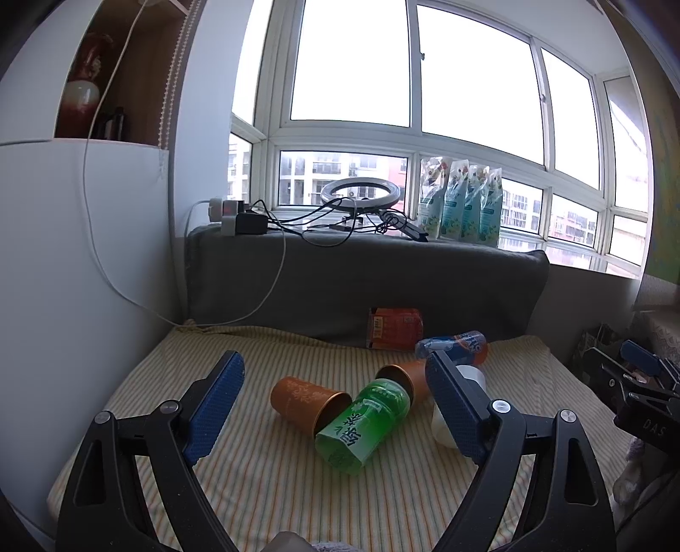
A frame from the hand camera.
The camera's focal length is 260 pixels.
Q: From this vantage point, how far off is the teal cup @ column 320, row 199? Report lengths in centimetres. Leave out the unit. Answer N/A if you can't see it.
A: N/A
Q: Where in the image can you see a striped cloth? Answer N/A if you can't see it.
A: column 255, row 480
